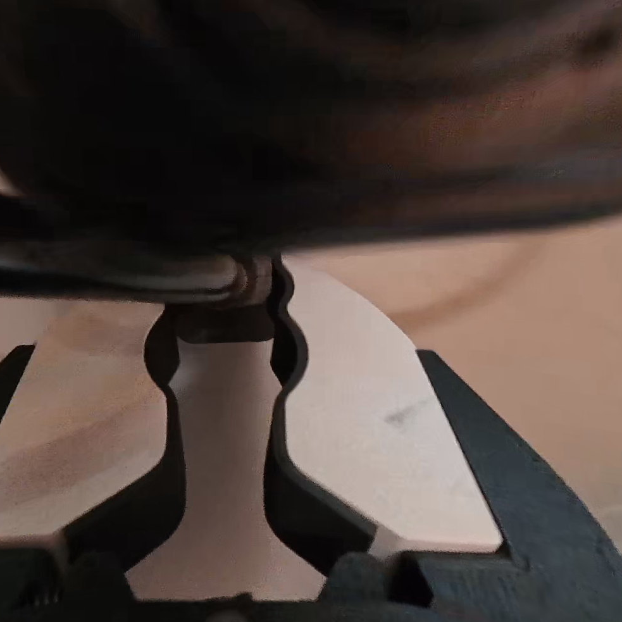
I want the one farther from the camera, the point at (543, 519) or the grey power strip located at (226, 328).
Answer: the grey power strip located at (226, 328)
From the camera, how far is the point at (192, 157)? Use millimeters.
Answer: 29 mm
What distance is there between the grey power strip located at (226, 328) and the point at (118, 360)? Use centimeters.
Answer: 5.8 cm
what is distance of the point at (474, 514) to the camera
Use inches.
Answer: 2.8 in
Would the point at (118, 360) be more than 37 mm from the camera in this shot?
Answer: yep
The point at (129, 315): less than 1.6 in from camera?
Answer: nope
